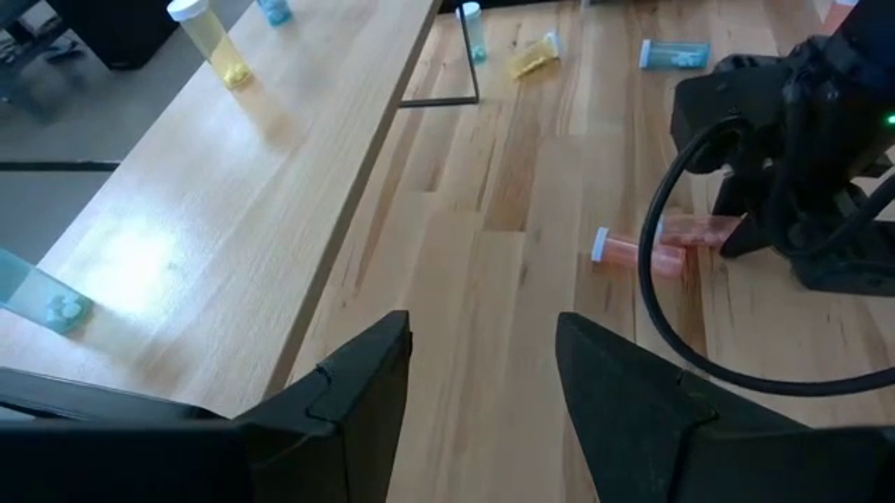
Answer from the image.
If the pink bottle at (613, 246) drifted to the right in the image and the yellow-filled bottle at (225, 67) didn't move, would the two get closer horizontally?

no

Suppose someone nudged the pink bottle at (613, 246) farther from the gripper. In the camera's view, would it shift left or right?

right

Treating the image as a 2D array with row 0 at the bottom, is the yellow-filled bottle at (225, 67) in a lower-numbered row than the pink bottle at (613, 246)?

no

